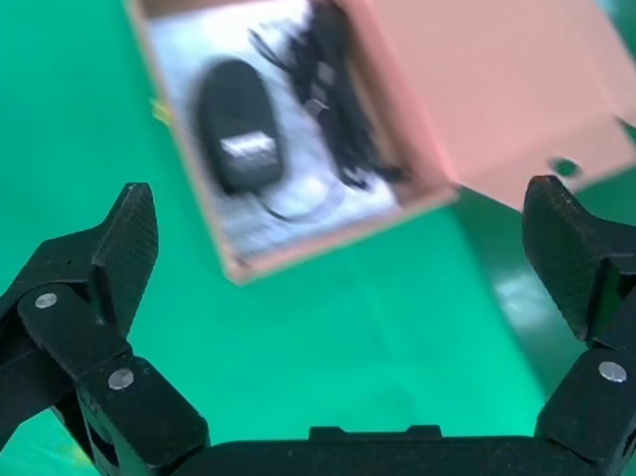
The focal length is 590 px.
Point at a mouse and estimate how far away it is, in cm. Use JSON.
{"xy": [239, 125], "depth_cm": 43.4}
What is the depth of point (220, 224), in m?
0.436
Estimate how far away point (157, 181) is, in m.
0.435
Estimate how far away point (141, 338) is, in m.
0.395
